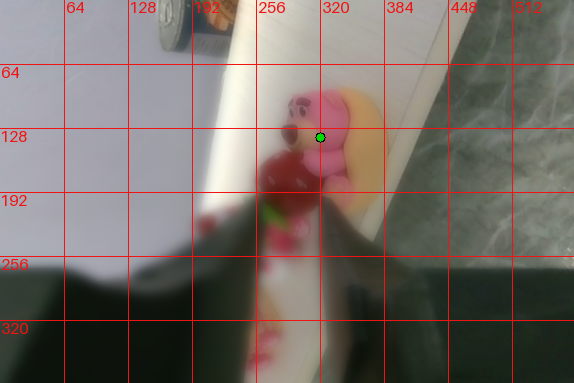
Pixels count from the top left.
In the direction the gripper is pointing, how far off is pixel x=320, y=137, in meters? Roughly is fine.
0.03 m
